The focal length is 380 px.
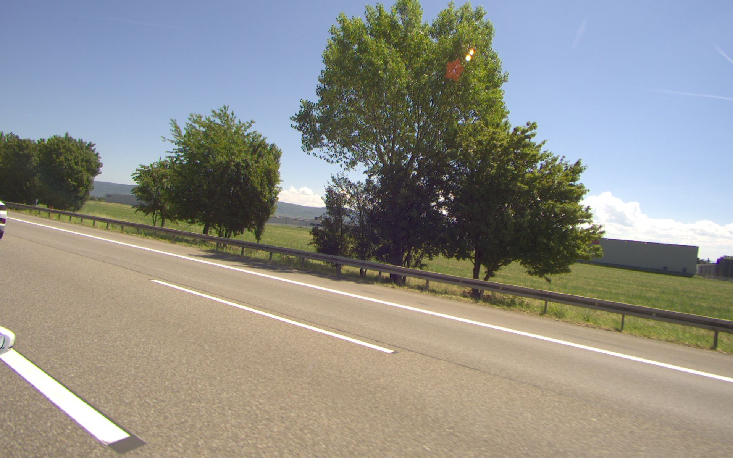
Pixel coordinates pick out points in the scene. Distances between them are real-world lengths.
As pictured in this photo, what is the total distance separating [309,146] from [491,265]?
36.6 ft

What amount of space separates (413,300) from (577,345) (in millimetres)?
4384

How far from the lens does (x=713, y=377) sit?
250 inches

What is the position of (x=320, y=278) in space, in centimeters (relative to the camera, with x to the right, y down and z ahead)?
(-175, 137, 1372)

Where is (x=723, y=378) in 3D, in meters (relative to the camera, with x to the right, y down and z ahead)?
(6.31, 2.37, 6.69)

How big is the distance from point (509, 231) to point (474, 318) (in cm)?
815

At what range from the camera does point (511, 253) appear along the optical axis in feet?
54.4

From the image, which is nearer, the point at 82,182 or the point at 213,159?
the point at 213,159

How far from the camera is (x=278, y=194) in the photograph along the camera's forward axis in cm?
2696

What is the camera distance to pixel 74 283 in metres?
7.23

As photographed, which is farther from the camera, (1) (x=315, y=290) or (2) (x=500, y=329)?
(1) (x=315, y=290)

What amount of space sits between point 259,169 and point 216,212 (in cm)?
413

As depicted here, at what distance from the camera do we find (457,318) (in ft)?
30.3

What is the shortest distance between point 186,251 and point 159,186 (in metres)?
19.0

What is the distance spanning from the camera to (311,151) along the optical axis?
20661mm

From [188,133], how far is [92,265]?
69.8 ft

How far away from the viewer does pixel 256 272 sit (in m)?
12.7

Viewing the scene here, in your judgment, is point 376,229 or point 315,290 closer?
point 315,290

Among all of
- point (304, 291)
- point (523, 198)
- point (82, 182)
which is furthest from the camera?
point (82, 182)

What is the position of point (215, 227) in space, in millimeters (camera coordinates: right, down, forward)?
(-12853, -981, 31827)

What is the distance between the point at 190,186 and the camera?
27408mm

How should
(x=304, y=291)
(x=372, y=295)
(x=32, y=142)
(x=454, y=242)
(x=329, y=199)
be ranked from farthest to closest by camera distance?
1. (x=32, y=142)
2. (x=329, y=199)
3. (x=454, y=242)
4. (x=372, y=295)
5. (x=304, y=291)

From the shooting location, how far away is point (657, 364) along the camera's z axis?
7.16 meters
